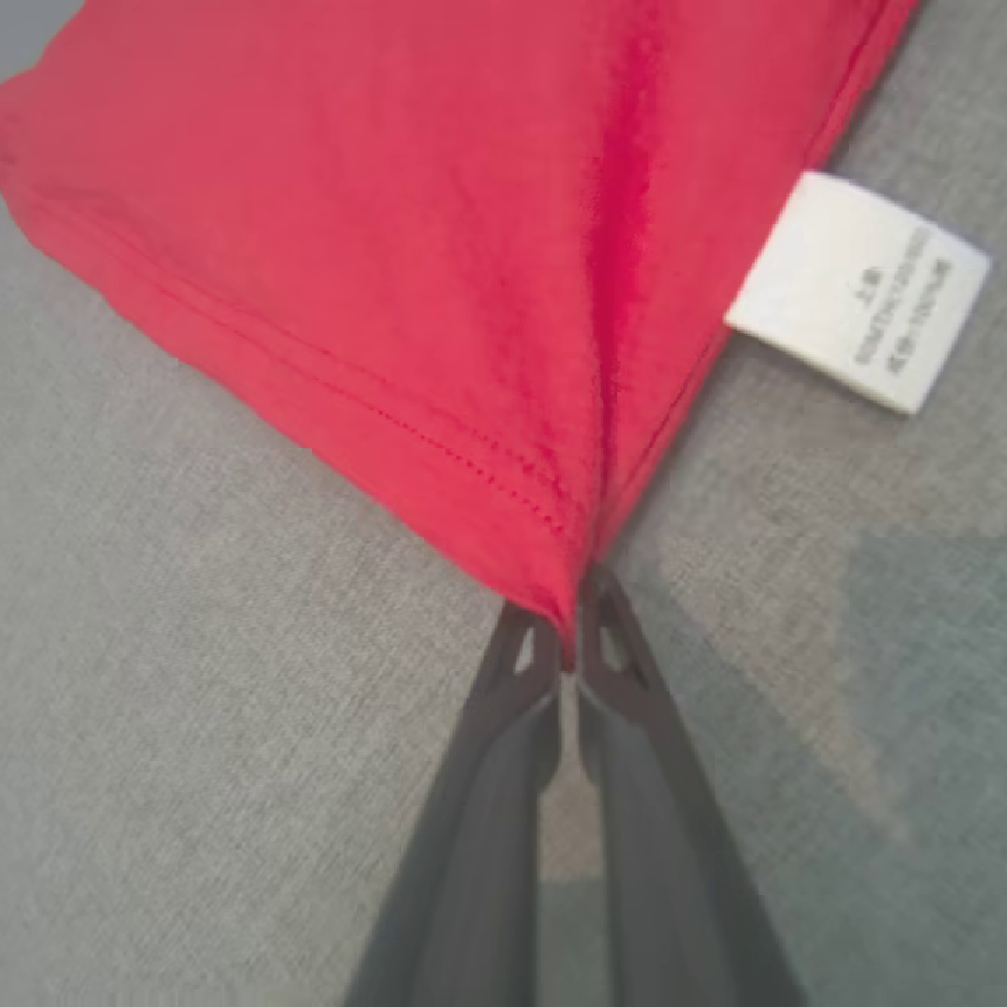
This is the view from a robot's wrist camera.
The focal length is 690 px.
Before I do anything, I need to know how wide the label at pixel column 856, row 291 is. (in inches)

1.2 in.

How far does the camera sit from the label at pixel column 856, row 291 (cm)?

9.8 cm.

